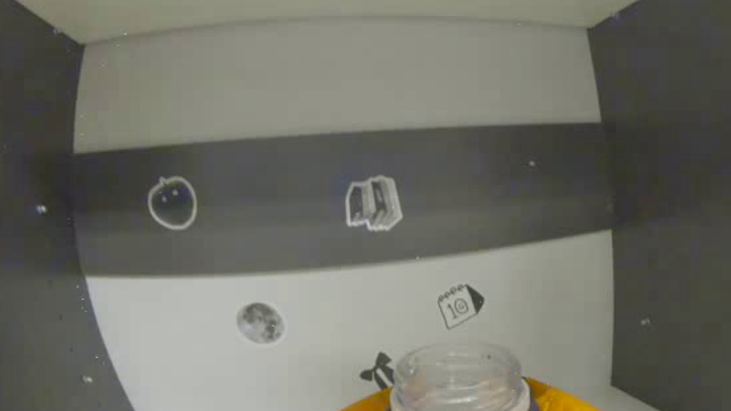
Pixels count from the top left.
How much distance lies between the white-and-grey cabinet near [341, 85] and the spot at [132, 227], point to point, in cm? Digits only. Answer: 22.2
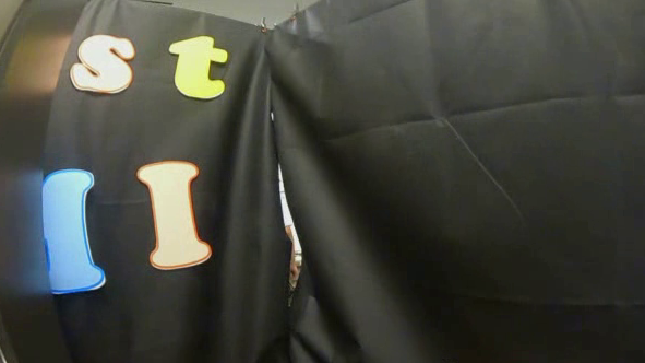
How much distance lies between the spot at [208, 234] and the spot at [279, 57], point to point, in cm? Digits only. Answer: 70.2
